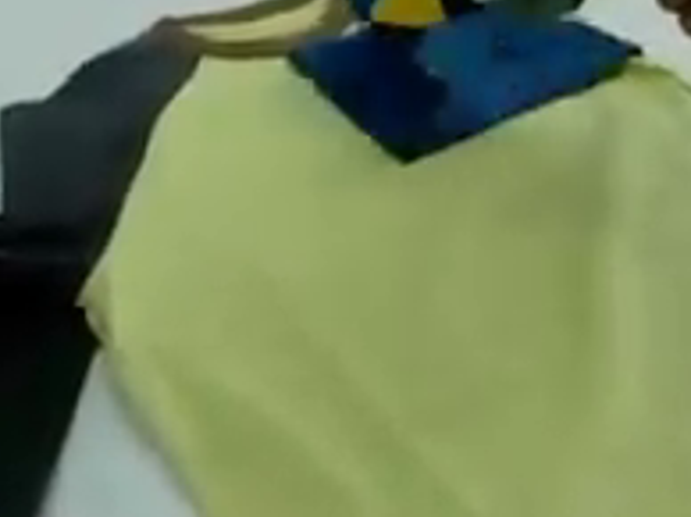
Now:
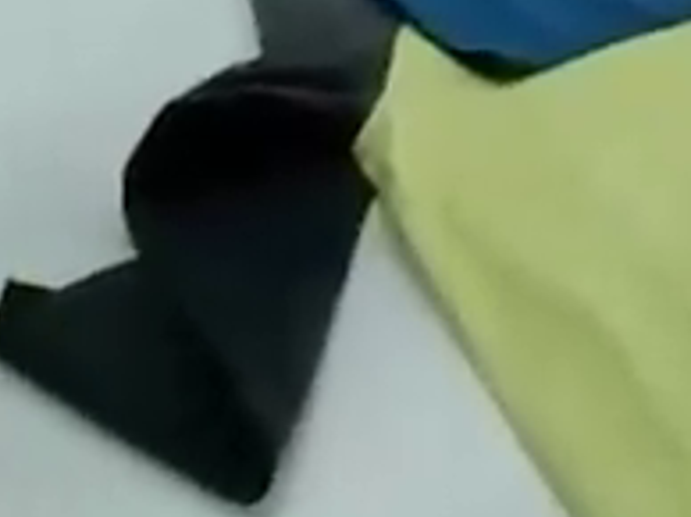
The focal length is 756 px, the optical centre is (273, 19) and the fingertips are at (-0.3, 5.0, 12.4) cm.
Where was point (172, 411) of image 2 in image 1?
out of view
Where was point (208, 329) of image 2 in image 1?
out of view
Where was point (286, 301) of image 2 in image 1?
[14, 446]
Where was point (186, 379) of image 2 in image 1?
out of view
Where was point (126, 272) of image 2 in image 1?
out of view
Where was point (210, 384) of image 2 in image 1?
out of view
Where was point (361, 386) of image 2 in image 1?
out of view
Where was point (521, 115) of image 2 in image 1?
[247, 263]
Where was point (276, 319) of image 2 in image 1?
[4, 461]
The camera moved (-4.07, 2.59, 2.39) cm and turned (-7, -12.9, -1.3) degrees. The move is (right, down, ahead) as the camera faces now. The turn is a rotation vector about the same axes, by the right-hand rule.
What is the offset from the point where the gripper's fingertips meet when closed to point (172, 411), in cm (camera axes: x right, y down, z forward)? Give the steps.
Same point in image 1: out of view, so can't triangulate
Estimated depth ≈ 18.8 cm
Right of the camera ≈ -2.8 cm
Down from the camera ≈ 10.9 cm
From the fingertips = (right, down, depth) - fingertips = (-2.8, 10.9, 18.8) - (-0.3, 5.0, 12.4) = (-2.5, 5.9, 6.4) cm
Would closing now pinch that exact spot? no
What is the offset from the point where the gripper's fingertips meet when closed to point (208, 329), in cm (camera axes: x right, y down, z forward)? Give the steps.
Same point in image 1: out of view, so can't triangulate
Estimated depth ≈ 20.8 cm
Right of the camera ≈ -1.9 cm
Down from the camera ≈ 9.1 cm
From the fingertips = (right, down, depth) - fingertips = (-1.9, 9.1, 20.8) - (-0.3, 5.0, 12.4) = (-1.6, 4.1, 8.4) cm
Would closing now pinch that exact spot? no
